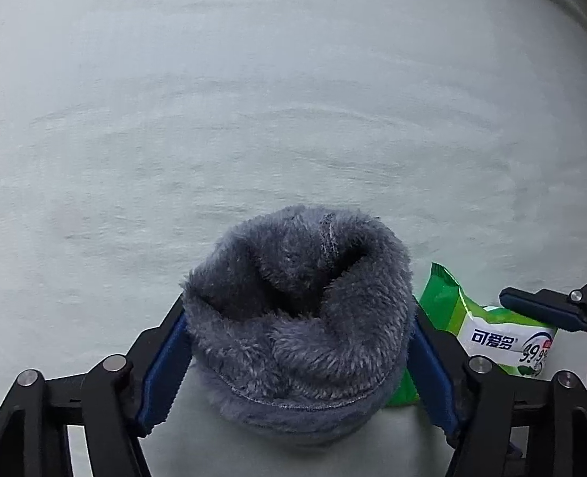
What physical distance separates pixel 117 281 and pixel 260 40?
0.144m

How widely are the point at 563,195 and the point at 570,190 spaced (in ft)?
0.053

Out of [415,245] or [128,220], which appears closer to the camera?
[128,220]

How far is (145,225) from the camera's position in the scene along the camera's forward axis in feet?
0.437

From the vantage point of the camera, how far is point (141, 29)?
5.63 inches

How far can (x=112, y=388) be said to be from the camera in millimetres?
65

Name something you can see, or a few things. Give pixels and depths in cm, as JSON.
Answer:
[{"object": "pale green bed sheet", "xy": [245, 101], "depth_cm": 15.0}, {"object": "rolled grey fleece sock", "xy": [299, 315], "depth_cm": 9.7}]

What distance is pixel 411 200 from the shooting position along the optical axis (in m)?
0.161

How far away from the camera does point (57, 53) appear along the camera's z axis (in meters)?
0.130

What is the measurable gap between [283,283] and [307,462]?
0.346 feet

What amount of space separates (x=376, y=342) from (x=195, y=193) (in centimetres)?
10.0

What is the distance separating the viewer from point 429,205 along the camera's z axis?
0.163 meters

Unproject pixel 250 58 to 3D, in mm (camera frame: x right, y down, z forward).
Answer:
(-23, -95, 154)

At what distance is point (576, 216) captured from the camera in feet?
0.646

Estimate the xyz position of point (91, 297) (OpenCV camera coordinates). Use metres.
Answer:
(-0.089, 0.027, 0.123)

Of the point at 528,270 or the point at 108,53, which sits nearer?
the point at 108,53

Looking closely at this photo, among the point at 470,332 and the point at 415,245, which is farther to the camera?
the point at 415,245

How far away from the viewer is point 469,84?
0.186 metres
